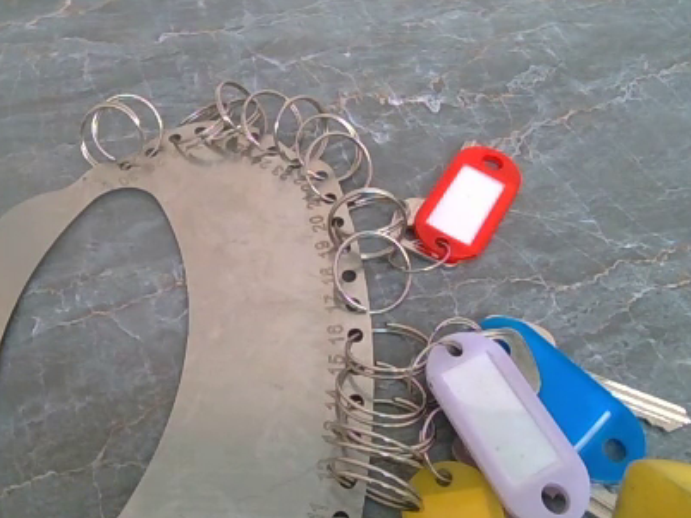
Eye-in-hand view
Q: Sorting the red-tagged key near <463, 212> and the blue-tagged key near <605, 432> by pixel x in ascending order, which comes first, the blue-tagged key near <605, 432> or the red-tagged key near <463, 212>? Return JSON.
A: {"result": "the red-tagged key"}
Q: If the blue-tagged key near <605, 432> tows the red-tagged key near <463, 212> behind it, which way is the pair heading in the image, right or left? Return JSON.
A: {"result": "right"}
